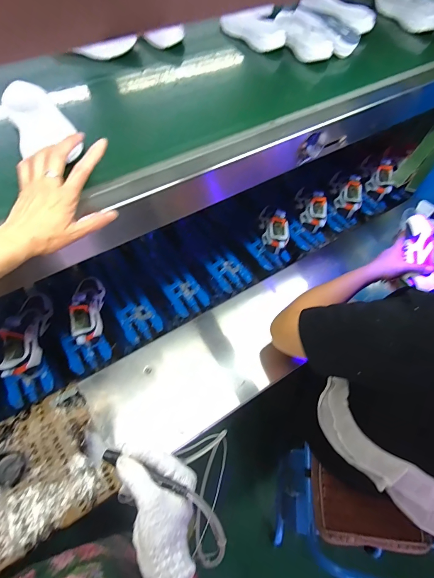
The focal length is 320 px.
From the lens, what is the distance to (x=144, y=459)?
0.382m

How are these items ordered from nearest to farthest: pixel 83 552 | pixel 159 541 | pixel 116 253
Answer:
pixel 159 541, pixel 83 552, pixel 116 253

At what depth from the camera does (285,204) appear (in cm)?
103.4

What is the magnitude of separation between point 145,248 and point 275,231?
1.284 feet

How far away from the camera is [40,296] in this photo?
0.800 metres

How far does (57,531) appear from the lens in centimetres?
56.1

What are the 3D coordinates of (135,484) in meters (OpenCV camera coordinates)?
(-0.093, 0.224, 0.359)

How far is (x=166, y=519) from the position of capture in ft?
1.120

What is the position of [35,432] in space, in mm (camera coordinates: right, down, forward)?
(-367, 291, 639)

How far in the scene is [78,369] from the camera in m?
0.749

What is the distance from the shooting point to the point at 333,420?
2.207ft

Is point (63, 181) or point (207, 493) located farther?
point (207, 493)

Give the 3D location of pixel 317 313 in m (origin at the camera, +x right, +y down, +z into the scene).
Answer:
(0.185, 0.045, 0.574)

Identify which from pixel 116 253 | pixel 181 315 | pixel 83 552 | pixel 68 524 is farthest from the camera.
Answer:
pixel 116 253

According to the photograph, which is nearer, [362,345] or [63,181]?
[63,181]

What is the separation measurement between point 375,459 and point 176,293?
1.874ft

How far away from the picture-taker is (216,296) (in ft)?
3.484

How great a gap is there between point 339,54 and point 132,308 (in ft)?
2.477

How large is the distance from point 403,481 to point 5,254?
2.298 ft

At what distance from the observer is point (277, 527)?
1.066 meters

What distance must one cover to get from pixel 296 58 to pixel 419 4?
0.429 metres

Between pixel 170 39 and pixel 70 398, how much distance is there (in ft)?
2.588

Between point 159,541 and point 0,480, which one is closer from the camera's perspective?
point 159,541
